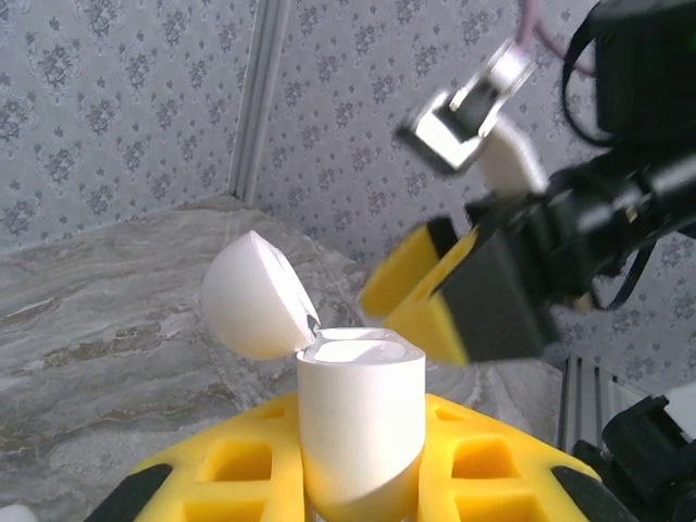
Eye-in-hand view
camera depth of the spot at (495,32)	60.1 cm
the white rounded plastic charging case at (359,413) range from camera	5.9 cm
Euclidean the white rounded plastic charging case at (359,413)–the spot at (368,372)	0.6 cm
depth of the spot at (608,181)	19.0 cm
the spot at (52,378) z-depth	41.3 cm
